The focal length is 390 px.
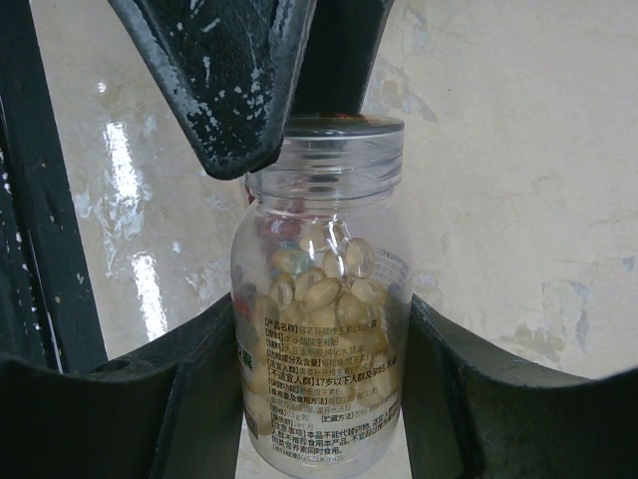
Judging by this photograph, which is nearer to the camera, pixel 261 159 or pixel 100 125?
pixel 261 159

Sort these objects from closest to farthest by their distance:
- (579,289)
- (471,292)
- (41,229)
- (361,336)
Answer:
(361,336)
(41,229)
(471,292)
(579,289)

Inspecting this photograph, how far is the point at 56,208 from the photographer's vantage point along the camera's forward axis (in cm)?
31.7

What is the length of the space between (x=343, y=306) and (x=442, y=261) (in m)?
0.308

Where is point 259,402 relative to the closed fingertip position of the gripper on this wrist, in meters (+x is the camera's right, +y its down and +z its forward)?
(-0.016, 0.024, -0.046)

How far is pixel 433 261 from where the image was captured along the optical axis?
37.6 cm

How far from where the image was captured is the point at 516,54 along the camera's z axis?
16.39 inches

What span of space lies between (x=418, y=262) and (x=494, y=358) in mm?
298

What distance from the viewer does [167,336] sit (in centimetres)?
9.2

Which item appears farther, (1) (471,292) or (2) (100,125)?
(1) (471,292)

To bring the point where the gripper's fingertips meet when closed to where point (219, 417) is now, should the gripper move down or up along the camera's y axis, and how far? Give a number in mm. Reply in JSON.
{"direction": "down", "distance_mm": 23}

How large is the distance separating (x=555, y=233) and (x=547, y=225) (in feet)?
0.041

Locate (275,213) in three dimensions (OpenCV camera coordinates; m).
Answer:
(-0.011, -0.007, 0.087)

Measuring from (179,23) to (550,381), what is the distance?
0.271 feet

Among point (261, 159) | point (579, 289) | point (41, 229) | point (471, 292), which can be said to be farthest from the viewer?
point (579, 289)

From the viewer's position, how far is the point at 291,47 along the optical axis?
0.202 feet

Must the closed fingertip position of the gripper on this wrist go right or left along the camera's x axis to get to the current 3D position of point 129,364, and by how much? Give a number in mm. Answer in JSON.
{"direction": "left", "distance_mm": 36}

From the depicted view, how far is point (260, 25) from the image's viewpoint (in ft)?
0.197

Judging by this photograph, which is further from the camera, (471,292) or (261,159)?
(471,292)

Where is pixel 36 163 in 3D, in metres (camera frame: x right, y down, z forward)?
(-0.237, -0.067, 0.316)

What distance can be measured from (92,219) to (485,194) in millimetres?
362

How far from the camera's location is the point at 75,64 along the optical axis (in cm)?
32.7

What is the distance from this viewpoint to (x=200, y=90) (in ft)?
0.206

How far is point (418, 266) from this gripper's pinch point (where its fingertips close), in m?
0.240

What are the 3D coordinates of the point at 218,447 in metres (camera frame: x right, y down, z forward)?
(-0.026, 0.048, 0.092)

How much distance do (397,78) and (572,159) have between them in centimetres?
21.1

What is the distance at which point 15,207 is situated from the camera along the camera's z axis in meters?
0.307
